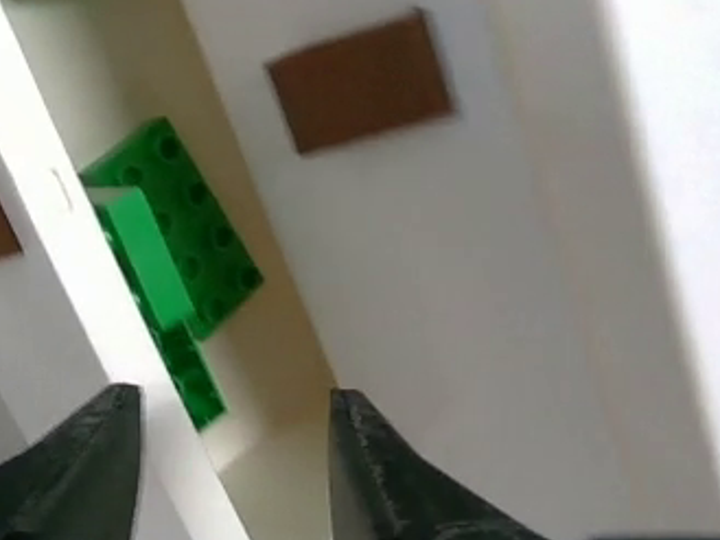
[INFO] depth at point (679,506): 178 mm
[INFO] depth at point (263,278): 285 mm
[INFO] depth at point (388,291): 201 mm
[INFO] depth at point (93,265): 178 mm
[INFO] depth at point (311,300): 222 mm
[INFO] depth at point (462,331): 192 mm
